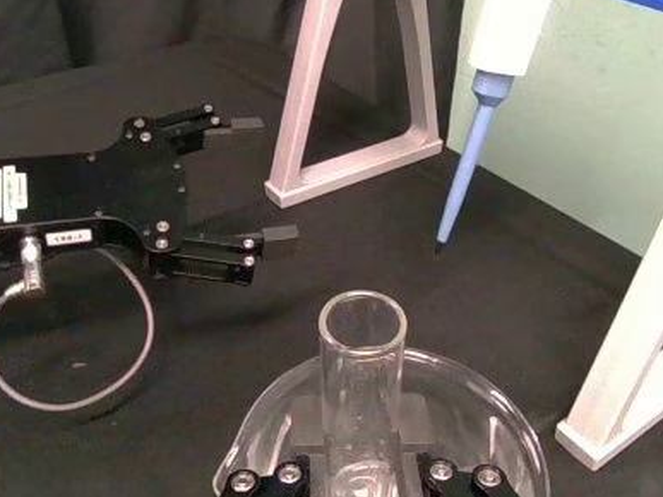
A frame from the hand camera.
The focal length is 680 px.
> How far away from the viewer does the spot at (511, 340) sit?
Somewhere near 0.424 m.
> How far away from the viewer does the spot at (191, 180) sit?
Somewhere near 0.551 m.
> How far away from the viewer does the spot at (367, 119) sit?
Somewhere near 0.647 m.
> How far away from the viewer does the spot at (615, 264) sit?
Somewhere near 0.484 m.
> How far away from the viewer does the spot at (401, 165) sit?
Somewhere near 0.582 m.
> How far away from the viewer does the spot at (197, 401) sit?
Somewhere near 0.374 m.
